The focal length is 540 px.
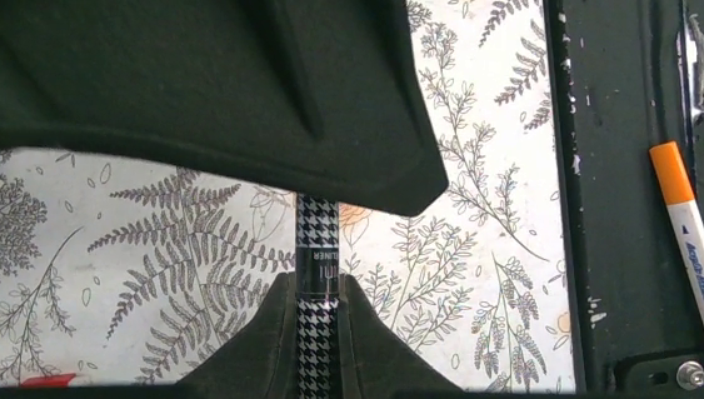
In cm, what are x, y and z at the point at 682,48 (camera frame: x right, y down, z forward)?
(16.5, -7.6, 27.7)

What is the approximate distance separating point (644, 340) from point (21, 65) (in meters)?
0.304

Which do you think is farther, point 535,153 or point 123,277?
point 535,153

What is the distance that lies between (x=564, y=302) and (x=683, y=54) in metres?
0.138

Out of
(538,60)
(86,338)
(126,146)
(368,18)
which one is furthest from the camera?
(538,60)

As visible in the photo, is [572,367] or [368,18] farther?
[572,367]

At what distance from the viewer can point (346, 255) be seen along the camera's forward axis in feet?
0.864

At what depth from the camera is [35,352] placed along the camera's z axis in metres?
0.248

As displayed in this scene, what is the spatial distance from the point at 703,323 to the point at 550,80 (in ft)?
0.494

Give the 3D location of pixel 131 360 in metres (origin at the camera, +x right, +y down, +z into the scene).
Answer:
(-0.107, 0.078, 0.253)

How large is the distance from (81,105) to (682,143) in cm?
29.3

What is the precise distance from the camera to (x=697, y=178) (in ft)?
0.913

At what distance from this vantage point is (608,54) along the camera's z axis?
27.5cm

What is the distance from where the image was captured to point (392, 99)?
10.0 cm

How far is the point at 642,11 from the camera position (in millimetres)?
275

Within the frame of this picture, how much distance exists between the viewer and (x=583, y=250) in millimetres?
277

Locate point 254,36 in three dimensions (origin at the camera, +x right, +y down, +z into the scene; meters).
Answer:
(-0.015, -0.025, 0.083)

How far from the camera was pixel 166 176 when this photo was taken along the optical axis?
253 millimetres

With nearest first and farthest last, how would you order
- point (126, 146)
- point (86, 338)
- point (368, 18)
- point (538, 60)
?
1. point (126, 146)
2. point (368, 18)
3. point (86, 338)
4. point (538, 60)

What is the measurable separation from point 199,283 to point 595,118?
21.3cm

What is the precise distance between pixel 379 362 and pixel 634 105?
0.813 ft

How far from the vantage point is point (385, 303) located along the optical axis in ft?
0.874
